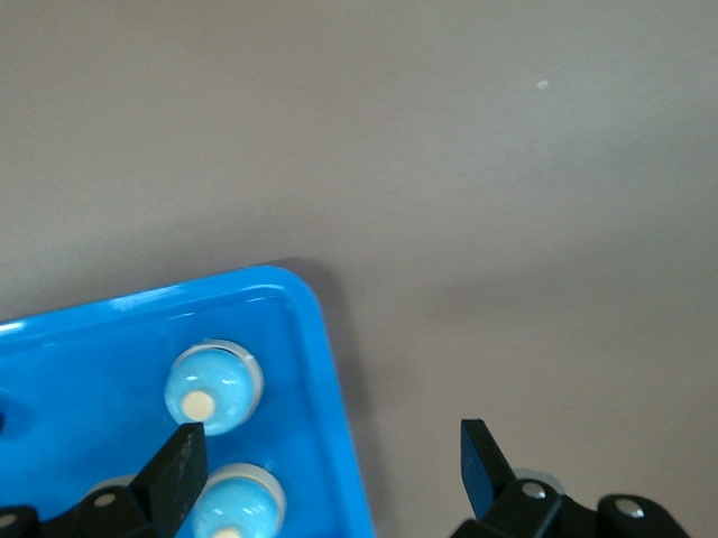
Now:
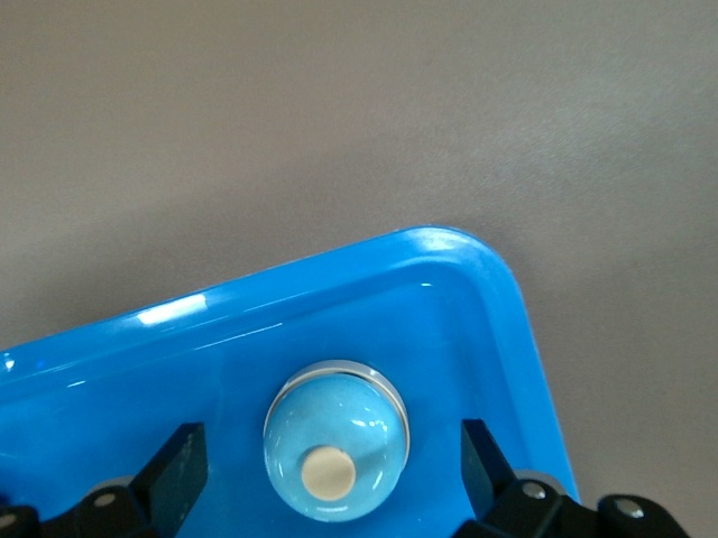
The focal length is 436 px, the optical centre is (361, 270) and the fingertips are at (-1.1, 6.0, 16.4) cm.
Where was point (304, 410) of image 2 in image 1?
[190, 370]
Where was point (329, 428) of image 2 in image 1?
[202, 382]
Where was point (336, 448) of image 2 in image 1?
[204, 393]
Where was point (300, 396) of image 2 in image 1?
[190, 360]
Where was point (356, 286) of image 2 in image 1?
[225, 297]
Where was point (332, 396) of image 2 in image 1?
[207, 363]
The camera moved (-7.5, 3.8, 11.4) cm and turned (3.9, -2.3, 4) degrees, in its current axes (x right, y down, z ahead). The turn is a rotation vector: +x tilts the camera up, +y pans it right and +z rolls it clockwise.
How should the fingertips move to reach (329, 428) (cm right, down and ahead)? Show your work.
Match in image 1: (202, 382)
Lens distortion: small
Corrected for the turn = (202, 382) rotated by (-3.9, 2.3, -4) degrees = (228, 423)
Shift in x = 228 - 329 = -101 px
Pixels from centre = 228 - 361 = -133 px
Depth = (focal length × move right - pixels from centre × move ahead) / shift = (436 × (-7.5) - (-133) × 11.4) / (-101) = (-3270 - (-1516.2)) / (-101) = -1753.8 / (-101) = 17.4 cm
Right of the camera = (x - centre x) × depth / focal length = (329 - 361) × 17.4 / 436 = -1.3 cm
Down from the camera = (y - centre y) × depth / focal length = (428 - 270) × 17.4 / 436 = 6.3 cm
Offset = (right, down, depth) - fingertips = (-1.3, 6.3, 17.4) - (-1.1, 6.0, 16.4) = (-0.2, 0.3, 1.0) cm
Between the fingers? maybe
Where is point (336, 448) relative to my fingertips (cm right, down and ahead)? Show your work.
Match in image 1: (204, 393)
Lens distortion: small
Corrected for the turn = (204, 393) rotated by (-3.9, 2.3, -4) degrees = (230, 434)
Shift in x = 230 - 336 = -106 px
Pixels from centre = 230 - 361 = -131 px
Depth = (focal length × move right - pixels from centre × move ahead) / shift = (436 × (-7.5) - (-131) × 11.4) / (-106) = (-3270 - (-1493.4)) / (-106) = -1776.6 / (-106) = 16.8 cm
Right of the camera = (x - centre x) × depth / focal length = (336 - 361) × 16.8 / 436 = -1.0 cm
Down from the camera = (y - centre y) × depth / focal length = (448 - 270) × 16.8 / 436 = 6.9 cm
Offset = (right, down, depth) - fingertips = (-1.0, 6.9, 16.8) - (-1.1, 6.0, 16.4) = (0.1, 0.9, 0.4) cm
Between the fingers? yes
